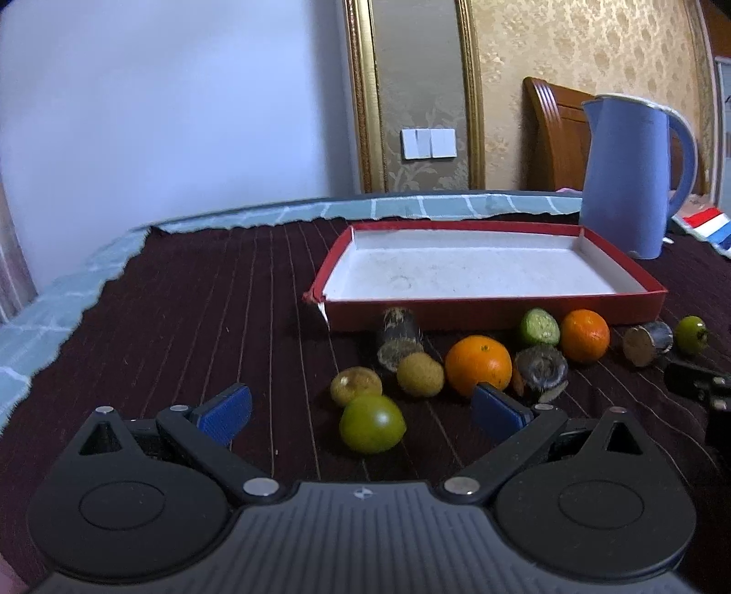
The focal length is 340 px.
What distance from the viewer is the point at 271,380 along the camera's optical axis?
0.237 m

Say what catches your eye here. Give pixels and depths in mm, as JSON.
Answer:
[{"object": "shallow red box", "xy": [493, 313], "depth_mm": 246}, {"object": "blue electric kettle", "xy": [630, 176], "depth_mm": 333}]

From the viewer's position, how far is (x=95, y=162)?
2.507 ft

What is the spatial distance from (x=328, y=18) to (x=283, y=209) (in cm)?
64.5

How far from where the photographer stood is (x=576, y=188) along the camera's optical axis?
39.62 inches

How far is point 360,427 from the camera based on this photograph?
16.7 cm

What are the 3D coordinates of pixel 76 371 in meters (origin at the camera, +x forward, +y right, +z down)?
(0.245, -0.282, 0.067)

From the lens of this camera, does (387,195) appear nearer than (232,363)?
No

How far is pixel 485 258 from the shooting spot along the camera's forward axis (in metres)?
0.380

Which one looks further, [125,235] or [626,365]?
[125,235]

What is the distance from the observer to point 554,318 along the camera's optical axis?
24.0 centimetres

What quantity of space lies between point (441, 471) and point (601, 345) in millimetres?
151

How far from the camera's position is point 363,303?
9.84 inches

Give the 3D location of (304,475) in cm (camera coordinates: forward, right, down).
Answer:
(16.4, -3.0, 9.1)

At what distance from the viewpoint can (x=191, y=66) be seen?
0.730 metres

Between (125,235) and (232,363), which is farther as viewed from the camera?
(125,235)

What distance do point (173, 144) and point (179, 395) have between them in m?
0.915

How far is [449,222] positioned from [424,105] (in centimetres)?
66.4
